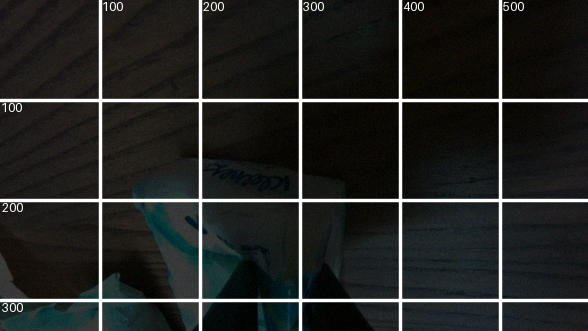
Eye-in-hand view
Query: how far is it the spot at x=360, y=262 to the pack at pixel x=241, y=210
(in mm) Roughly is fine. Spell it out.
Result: forty-four millimetres
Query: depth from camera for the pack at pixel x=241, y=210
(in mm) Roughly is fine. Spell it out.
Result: eighty-two millimetres
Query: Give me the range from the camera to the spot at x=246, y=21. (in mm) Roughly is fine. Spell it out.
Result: seventy-five millimetres
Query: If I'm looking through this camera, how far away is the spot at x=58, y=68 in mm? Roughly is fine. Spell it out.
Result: one hundred millimetres
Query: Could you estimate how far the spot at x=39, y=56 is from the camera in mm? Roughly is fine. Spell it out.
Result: one hundred one millimetres
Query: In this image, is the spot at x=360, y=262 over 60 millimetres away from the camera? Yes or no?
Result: yes
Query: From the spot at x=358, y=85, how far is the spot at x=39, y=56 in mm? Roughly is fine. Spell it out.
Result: one hundred millimetres
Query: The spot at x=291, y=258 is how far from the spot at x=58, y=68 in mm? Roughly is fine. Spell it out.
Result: ninety-three millimetres
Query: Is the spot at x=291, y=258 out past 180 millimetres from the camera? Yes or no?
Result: no
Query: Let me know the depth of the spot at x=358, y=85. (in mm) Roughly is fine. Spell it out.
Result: seventy-four millimetres
